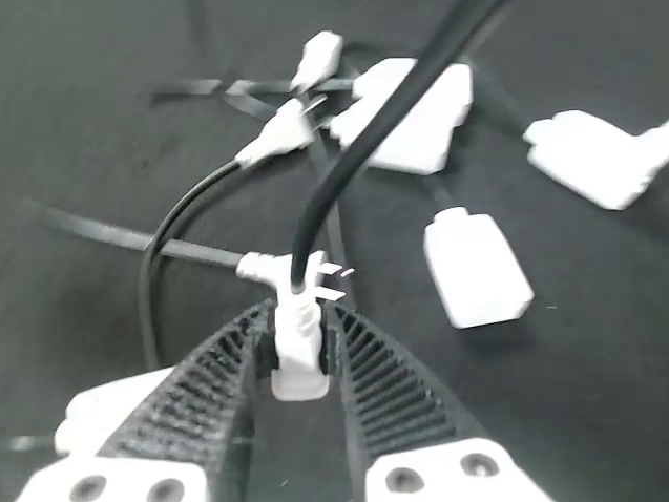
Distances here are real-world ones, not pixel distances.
Q1. Distance between the spot at (86, 340) and the spot at (87, 334) please
A1. 0.3 cm

Q2. what is distance of the spot at (312, 56) to the camera
(1) 25.8 cm
(2) 45.7 cm
(3) 80.8 cm
(4) 14.6 cm
A2. 1

Q3. does the camera sit more than 20 cm from the spot at (492, 34)
(1) No
(2) Yes
A3. 2

Q4. am i right that the spot at (270, 294) is further from camera than the spot at (97, 93)
(1) No
(2) Yes
A4. 1

